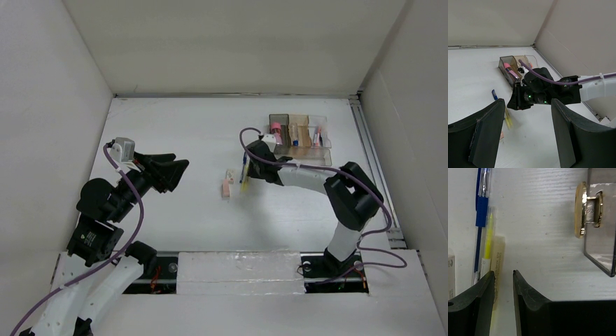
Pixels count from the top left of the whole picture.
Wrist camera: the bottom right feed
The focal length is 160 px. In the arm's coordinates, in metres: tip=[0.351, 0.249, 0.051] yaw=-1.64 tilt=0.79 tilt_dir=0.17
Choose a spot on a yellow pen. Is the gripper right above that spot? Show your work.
Yellow pen: at (489, 235)
Where the gripper would land: (508, 269)
Gap right in the image ≈ -0.020 m
Gap up in the image ≈ 0.036 m
Image right, in the arm's axes = (cos(yaw), sin(yaw)) = (cos(-1.64), sin(-1.64)) = (-0.069, -0.998)
Image up, in the arm's axes = (-sin(yaw), cos(yaw)) = (0.998, -0.069)
Move = gap right × image right + gap up × image up = -0.020 × (-0.069, -0.998) + 0.036 × (0.998, -0.069) = (0.037, 0.017) m
New position = tip + move = (0.351, 0.249) + (0.037, 0.017) = (0.388, 0.266) m
Distance to move = √(0.037² + 0.017²) = 0.041 m
Lined up (within 0.02 m)? 0.041 ≥ 0.02, so no
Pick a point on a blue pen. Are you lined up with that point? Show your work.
Blue pen: at (482, 203)
Where the gripper would land: (508, 269)
Gap right in the image ≈ -0.024 m
Gap up in the image ≈ 0.067 m
Image right, in the arm's axes = (cos(yaw), sin(yaw)) = (cos(-1.64), sin(-1.64)) = (-0.069, -0.998)
Image up, in the arm's axes = (-sin(yaw), cos(yaw)) = (0.998, -0.069)
Move = gap right × image right + gap up × image up = -0.024 × (-0.069, -0.998) + 0.067 × (0.998, -0.069) = (0.069, 0.019) m
New position = tip + move = (0.351, 0.249) + (0.069, 0.019) = (0.420, 0.268) m
Distance to move = √(0.069² + 0.019²) = 0.072 m
Lined up (within 0.02 m)? 0.072 ≥ 0.02, so no
